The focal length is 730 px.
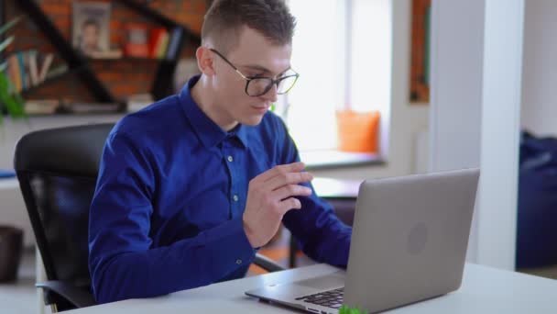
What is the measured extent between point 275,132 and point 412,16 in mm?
4370

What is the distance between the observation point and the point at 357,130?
6094mm

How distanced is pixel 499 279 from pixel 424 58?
476cm

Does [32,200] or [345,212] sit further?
[345,212]

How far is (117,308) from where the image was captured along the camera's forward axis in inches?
52.7

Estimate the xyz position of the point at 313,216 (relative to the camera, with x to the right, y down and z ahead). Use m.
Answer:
(0.09, 0.15, 1.84)

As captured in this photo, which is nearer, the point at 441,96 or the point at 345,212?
the point at 441,96

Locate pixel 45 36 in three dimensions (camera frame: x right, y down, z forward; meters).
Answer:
(-1.53, -0.79, 4.78)

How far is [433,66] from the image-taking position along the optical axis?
2.57 meters

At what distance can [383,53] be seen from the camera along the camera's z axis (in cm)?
599

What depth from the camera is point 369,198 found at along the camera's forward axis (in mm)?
1189

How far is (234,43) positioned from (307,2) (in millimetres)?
4432

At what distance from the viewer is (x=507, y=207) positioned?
262 centimetres

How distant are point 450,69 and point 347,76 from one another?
147 inches

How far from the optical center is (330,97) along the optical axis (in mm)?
6203

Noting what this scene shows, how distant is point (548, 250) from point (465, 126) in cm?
110

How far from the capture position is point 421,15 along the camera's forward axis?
609 centimetres

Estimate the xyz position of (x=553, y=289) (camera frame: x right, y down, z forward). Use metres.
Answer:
(0.57, 0.27, 1.51)

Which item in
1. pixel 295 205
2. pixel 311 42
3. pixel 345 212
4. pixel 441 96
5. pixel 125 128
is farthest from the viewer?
pixel 311 42

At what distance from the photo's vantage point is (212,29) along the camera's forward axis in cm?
174

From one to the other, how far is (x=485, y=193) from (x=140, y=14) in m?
3.28

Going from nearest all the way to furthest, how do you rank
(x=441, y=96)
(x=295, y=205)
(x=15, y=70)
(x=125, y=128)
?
1. (x=295, y=205)
2. (x=125, y=128)
3. (x=441, y=96)
4. (x=15, y=70)

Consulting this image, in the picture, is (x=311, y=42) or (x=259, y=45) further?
(x=311, y=42)
